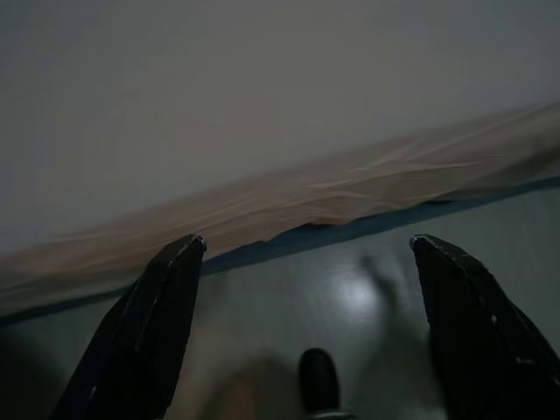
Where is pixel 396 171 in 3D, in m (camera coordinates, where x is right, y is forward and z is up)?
(0.094, 0.293, 0.029)

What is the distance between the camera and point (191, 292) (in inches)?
3.96

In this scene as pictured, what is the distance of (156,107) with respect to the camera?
0.909ft

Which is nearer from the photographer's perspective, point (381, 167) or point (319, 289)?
point (381, 167)

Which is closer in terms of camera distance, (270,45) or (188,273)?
(188,273)

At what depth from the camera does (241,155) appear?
0.27 meters

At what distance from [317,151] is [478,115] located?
0.418 ft

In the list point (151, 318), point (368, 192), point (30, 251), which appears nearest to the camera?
point (151, 318)

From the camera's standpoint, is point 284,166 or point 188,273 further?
point 284,166

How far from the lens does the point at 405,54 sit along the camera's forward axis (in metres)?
0.28

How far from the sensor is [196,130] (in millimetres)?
272

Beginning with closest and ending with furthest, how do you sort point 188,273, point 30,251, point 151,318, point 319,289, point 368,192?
point 151,318 < point 188,273 < point 30,251 < point 368,192 < point 319,289

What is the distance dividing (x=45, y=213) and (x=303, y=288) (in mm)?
472

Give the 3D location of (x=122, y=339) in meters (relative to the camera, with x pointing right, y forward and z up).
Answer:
(-0.031, 0.068, -0.025)

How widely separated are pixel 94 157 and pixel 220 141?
9.5 cm

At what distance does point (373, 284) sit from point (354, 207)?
0.37 meters

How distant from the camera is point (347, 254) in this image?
683 mm

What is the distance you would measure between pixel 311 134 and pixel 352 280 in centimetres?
45.7

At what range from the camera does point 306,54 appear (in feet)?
0.93

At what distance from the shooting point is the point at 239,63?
284 millimetres

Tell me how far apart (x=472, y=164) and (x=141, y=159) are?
0.27 meters

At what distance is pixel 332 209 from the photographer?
330 mm

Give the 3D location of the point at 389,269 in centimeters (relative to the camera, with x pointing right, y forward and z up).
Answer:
(19.9, 66.4, -11.5)
